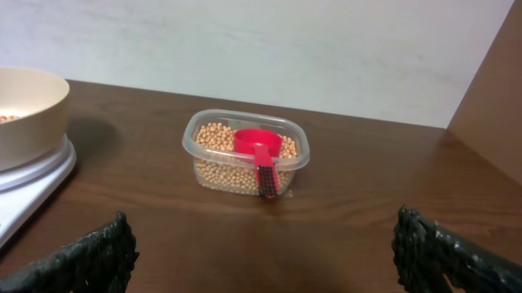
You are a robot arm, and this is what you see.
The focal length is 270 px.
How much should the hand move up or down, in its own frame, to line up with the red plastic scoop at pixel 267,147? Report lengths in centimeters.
The gripper's vertical error to the red plastic scoop at pixel 267,147, expressed in its own frame, is 6.6 centimeters down.
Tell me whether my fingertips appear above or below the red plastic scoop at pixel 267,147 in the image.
The fingertips appear below the red plastic scoop at pixel 267,147 in the image.
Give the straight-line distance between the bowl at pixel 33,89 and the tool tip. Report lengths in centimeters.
Measured at the fingertips, my distance to the bowl at pixel 33,89 is 38.8 centimeters.
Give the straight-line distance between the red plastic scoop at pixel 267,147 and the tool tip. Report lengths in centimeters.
Measured at the fingertips, my distance to the red plastic scoop at pixel 267,147 is 23.1 centimeters.
